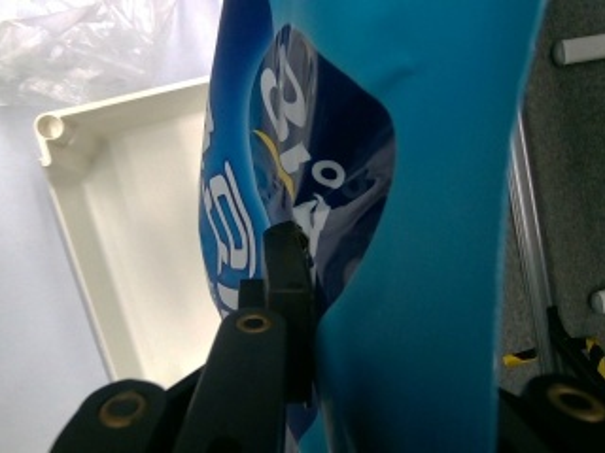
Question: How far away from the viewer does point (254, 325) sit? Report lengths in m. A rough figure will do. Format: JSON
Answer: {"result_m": 0.07}

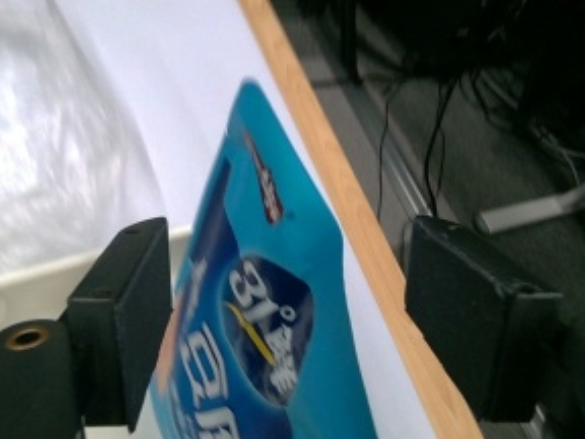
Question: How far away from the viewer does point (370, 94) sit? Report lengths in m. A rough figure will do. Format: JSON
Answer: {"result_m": 1.59}

